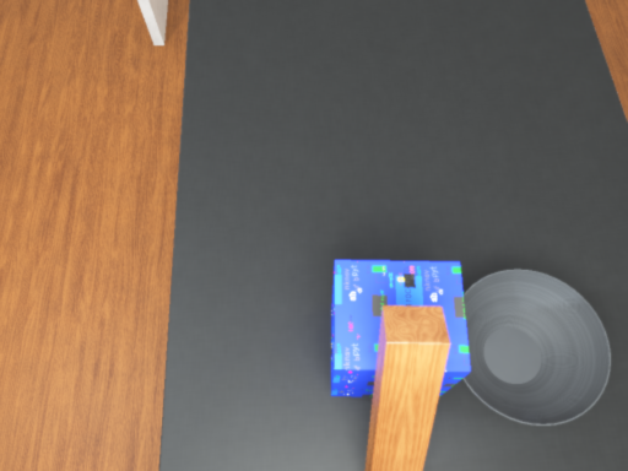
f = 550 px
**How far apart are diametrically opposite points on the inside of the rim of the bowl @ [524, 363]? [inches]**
6.0

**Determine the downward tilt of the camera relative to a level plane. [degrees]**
65

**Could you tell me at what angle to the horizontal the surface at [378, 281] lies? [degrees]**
0

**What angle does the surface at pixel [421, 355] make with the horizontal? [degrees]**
62

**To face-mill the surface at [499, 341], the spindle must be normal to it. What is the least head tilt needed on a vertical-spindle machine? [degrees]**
0

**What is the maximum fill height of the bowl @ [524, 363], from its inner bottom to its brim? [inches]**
2.1

